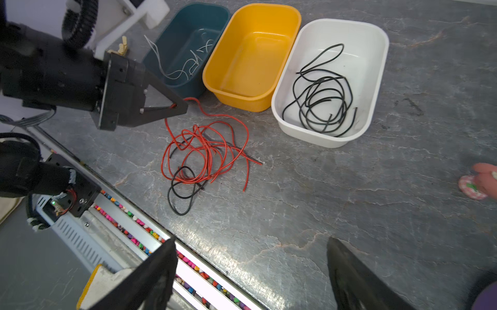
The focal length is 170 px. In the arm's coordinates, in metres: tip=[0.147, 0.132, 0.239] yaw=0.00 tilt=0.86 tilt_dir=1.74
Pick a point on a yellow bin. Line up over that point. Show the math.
Yellow bin: at (246, 63)
Spot straight below the gripper: (274, 231)
Error right in the image ≈ -0.051 m
Error up in the image ≈ 0.362 m
Image right, in the arm's axes = (cos(yaw), sin(yaw)) = (cos(0.00), sin(0.00)) = (1.000, 0.000)
Image up, in the arm's axes = (-sin(yaw), cos(yaw)) = (0.000, 1.000)
Move = error right × image right + error up × image up = -0.051 × (1.000, 0.000) + 0.362 × (0.000, 1.000) = (-0.051, 0.362) m
Goal = tip + move = (0.147, 0.132) + (-0.051, 0.362) = (0.096, 0.494) m
Distance to move = √((-0.051)² + 0.362²) = 0.366 m
Already lined up (within 0.02 m)? 0.366 ≥ 0.02, so no
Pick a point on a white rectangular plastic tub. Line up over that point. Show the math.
White rectangular plastic tub: at (359, 63)
Spot straight below the gripper: (274, 231)
Error right in the image ≈ 0.201 m
Error up in the image ≈ 0.312 m
Image right, in the arm's axes = (cos(yaw), sin(yaw)) = (cos(0.00), sin(0.00)) = (1.000, 0.000)
Image up, in the arm's axes = (-sin(yaw), cos(yaw)) = (0.000, 1.000)
Move = error right × image right + error up × image up = 0.201 × (1.000, 0.000) + 0.312 × (0.000, 1.000) = (0.201, 0.312) m
Goal = tip + move = (0.147, 0.132) + (0.201, 0.312) = (0.348, 0.444) m
Distance to move = √(0.201² + 0.312²) = 0.371 m
Already lined up (within 0.02 m)? 0.371 ≥ 0.02, so no
